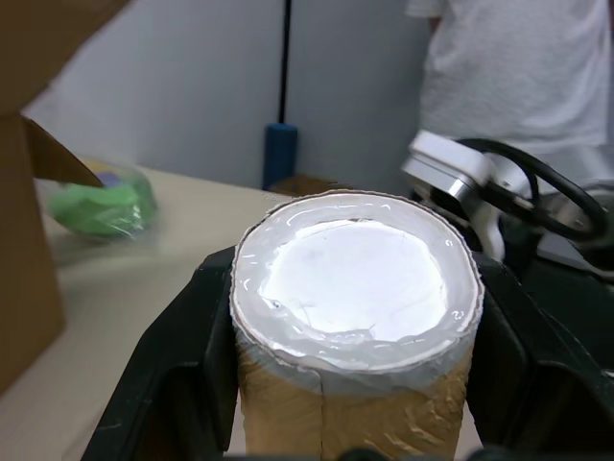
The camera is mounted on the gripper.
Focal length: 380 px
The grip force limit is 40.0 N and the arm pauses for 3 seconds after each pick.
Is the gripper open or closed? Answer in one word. Open
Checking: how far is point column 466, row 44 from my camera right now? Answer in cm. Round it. Roughly 91cm.
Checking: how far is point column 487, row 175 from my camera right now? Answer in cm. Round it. Roughly 17cm from the viewpoint.
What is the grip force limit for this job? The grip force limit is 40.0 N.
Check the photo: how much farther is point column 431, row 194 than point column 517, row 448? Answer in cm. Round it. Close to 13cm.
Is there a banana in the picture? No, there isn't one.
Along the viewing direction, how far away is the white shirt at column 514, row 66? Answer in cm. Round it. Looks like 89cm.
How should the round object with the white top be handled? Grip its sides gently and keep it upright.
